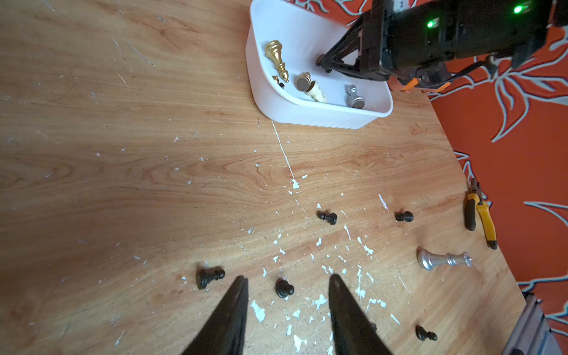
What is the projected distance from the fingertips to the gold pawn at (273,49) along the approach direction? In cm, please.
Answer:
29.0
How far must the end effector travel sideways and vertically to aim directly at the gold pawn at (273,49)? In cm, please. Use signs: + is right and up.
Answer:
-2.2, 10.6
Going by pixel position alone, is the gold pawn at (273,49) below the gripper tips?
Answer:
no
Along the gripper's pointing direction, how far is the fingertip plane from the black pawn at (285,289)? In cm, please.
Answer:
6.9
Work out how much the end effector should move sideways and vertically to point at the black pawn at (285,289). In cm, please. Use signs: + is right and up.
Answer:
-0.2, -10.5
